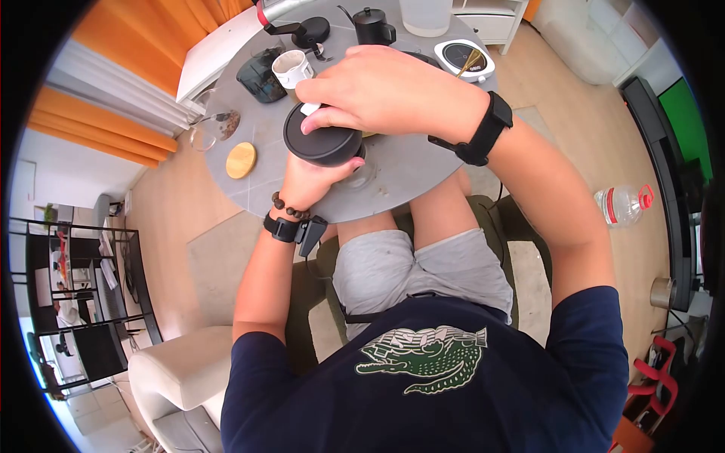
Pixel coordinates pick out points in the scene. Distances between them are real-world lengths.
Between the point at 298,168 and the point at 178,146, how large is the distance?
1.956 metres

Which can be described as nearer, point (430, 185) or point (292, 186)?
point (292, 186)

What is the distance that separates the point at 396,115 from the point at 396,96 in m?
0.018

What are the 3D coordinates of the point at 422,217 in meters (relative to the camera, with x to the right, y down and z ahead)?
(0.136, -0.049, 0.542)

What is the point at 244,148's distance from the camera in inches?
17.10

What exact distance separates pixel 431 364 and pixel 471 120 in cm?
27.9

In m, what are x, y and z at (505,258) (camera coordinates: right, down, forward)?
(0.413, 0.062, 0.593)

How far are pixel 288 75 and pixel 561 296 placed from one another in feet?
1.711

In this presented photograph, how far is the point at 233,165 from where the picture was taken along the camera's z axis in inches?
17.46

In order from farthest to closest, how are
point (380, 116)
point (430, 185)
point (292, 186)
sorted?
point (430, 185)
point (292, 186)
point (380, 116)

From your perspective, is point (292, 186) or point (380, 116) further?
point (292, 186)

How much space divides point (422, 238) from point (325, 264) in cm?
29.4

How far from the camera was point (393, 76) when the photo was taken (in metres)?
0.162

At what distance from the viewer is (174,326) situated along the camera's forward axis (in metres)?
1.370

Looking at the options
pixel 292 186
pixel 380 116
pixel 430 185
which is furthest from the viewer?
pixel 430 185

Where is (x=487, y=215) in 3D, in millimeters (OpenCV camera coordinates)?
(340, -60, 577)

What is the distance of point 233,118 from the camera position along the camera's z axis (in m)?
0.463

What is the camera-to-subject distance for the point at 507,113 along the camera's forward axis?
152mm

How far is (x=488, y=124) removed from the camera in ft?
0.522

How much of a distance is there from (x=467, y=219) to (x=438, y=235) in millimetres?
76

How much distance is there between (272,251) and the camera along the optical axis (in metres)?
0.342

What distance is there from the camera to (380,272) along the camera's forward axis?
52.4 cm
